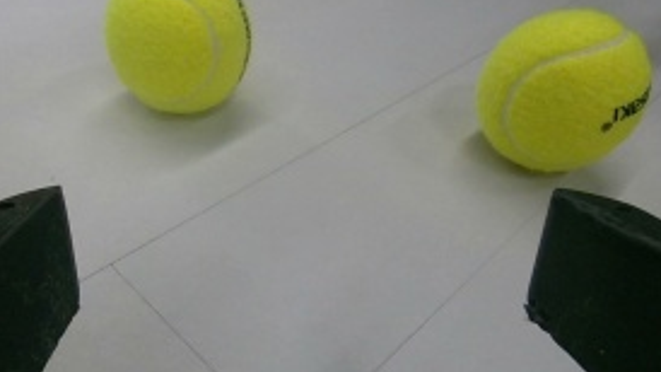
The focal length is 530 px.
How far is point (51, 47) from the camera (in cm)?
28.4
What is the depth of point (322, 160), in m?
0.236
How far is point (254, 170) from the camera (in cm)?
22.8
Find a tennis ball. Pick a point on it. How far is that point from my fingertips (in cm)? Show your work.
Where the fingertips would meet: at (292, 235), depth ≈ 10.8 cm
Tennis ball: at (563, 88), depth ≈ 20.2 cm
Forward = object depth − fingertip depth = 20.2 − 10.8 = 9.4 cm
Right of the fingertips ≈ 10.9 cm
Down from the fingertips ≈ -6.1 cm
Distance = √(forward² + right² + down²) = √(9.4² + 10.9² + (-6.1)²) = 15.6 cm
